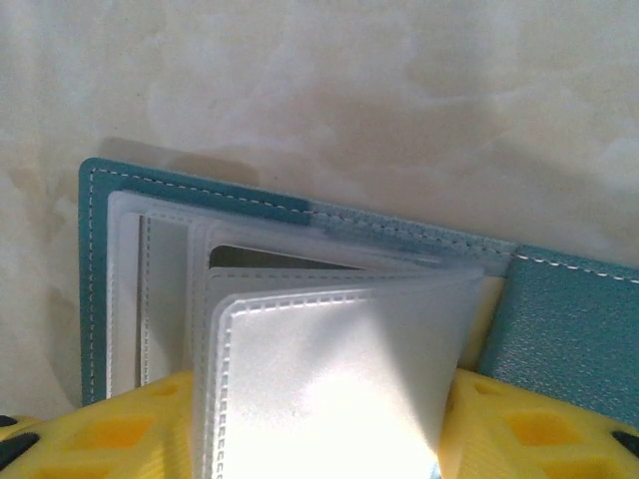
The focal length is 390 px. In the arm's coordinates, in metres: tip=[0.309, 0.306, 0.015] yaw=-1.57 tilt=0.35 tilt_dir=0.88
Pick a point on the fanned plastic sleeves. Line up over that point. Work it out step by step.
Fanned plastic sleeves: at (329, 369)
Going straight down, the gripper lands at: (322, 392)
Error right in the picture ≈ 0.006 m
Error up in the picture ≈ 0.017 m
Picture right, in the arm's axes = (cos(yaw), sin(yaw)) = (cos(-1.57), sin(-1.57)) = (0.001, -1.000)
Picture up, in the arm's axes = (-sin(yaw), cos(yaw)) = (1.000, 0.001)
Move = error right * picture right + error up * picture up = 0.006 * (0.001, -1.000) + 0.017 * (1.000, 0.001) = (0.017, -0.006) m
New position = tip + move = (0.309, 0.306) + (0.017, -0.006) = (0.326, 0.300) m
Distance to move = sqrt(0.017^2 + (-0.006)^2) = 0.018 m
Lined up before the move (within 0.02 m)? 0.018 < 0.02, so yes
